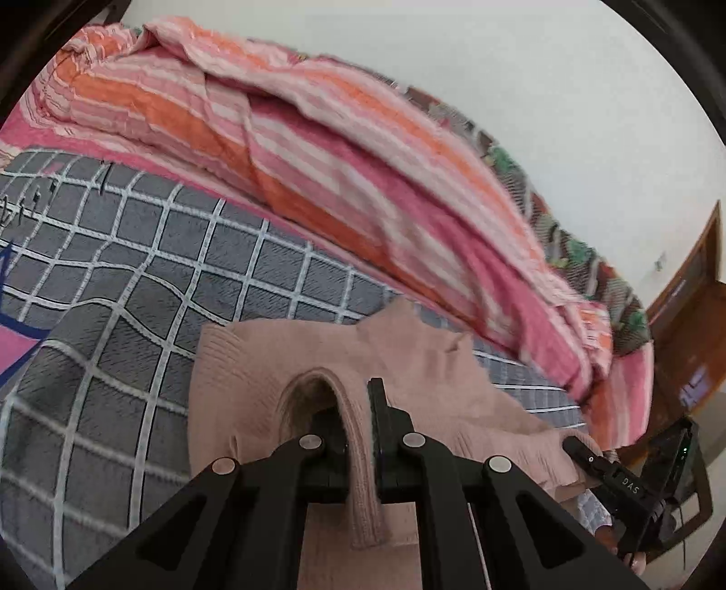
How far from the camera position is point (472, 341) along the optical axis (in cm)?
30.6

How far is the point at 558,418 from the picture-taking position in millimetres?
372

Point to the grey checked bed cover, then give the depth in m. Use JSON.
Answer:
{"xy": [136, 272], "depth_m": 0.141}

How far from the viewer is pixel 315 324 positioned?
0.215m

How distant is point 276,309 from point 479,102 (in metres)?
0.519

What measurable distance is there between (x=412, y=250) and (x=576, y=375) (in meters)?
0.455

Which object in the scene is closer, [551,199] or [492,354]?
[492,354]

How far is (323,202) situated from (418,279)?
0.142m

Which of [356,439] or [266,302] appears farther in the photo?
[266,302]

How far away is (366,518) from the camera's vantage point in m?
0.065

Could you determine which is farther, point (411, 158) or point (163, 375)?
point (411, 158)

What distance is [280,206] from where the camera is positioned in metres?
0.264

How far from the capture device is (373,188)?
0.266 m

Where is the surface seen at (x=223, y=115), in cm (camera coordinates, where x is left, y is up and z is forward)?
(13.9, 20.6, 20.7)

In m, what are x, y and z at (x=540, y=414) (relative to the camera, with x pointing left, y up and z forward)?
(-0.290, -0.158, 0.355)

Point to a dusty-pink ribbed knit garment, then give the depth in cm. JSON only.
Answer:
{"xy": [408, 353], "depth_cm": 25.0}

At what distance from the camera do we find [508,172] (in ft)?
1.289

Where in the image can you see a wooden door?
(690, 291)

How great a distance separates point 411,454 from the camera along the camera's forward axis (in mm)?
73

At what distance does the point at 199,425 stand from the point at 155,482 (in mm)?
41
